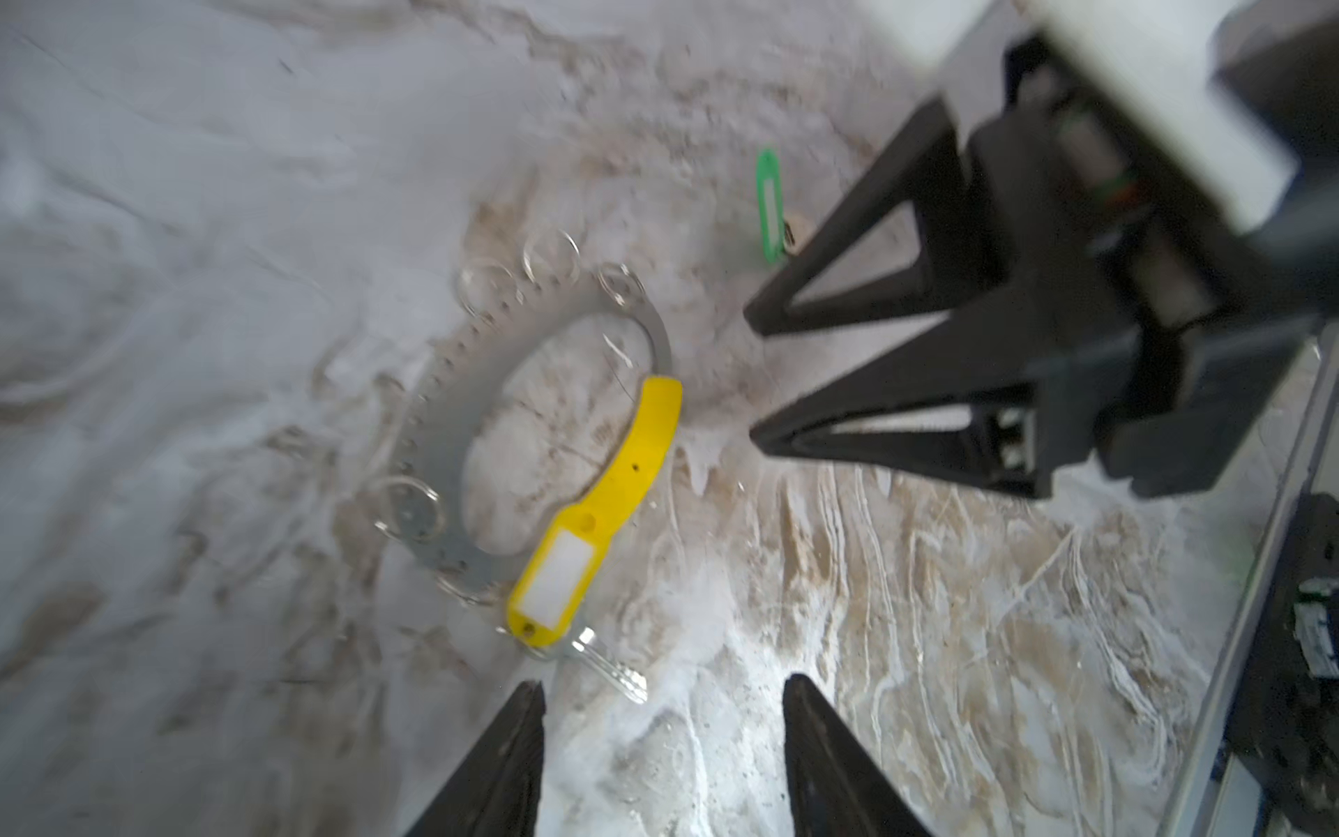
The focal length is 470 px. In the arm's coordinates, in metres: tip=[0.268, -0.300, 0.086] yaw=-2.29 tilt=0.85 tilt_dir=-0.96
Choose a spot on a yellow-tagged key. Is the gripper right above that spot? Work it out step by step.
Yellow-tagged key: pixel (612, 670)
Spot straight below the gripper: (595, 675)
Error right in the image ~ 0.006 m
Error up in the image ~ 0.000 m
Image right, in the arm's axes = (cos(yaw), sin(yaw)) = (cos(-2.29), sin(-2.29)) = (-0.659, -0.752)
Image up, in the arm's axes = (-sin(yaw), cos(yaw)) = (0.752, -0.659)
Move = error right * image right + error up * image up = 0.006 * (-0.659, -0.752) + 0.000 * (0.752, -0.659) = (-0.004, -0.005) m
Goal = tip + move = (0.268, -0.300) + (-0.004, -0.005) = (0.264, -0.305) m
Length of the move = sqrt((-0.004)**2 + (-0.005)**2) = 0.006 m
Lined up (within 0.02 m)? 0.006 < 0.02, so yes
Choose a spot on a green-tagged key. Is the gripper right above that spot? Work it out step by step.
Green-tagged key: pixel (769, 203)
Spot straight below the gripper: (595, 675)
Error right in the image ~ 0.072 m
Error up in the image ~ 0.193 m
Image right, in the arm's axes = (cos(yaw), sin(yaw)) = (cos(-2.29), sin(-2.29)) = (-0.659, -0.752)
Image up, in the arm's axes = (-sin(yaw), cos(yaw)) = (0.752, -0.659)
Move = error right * image right + error up * image up = 0.072 * (-0.659, -0.752) + 0.193 * (0.752, -0.659) = (0.098, -0.181) m
Goal = tip + move = (0.268, -0.300) + (0.098, -0.181) = (0.366, -0.481) m
Length of the move = sqrt(0.098**2 + (-0.181)**2) = 0.206 m
Lined up (within 0.02 m)? 0.206 >= 0.02, so no
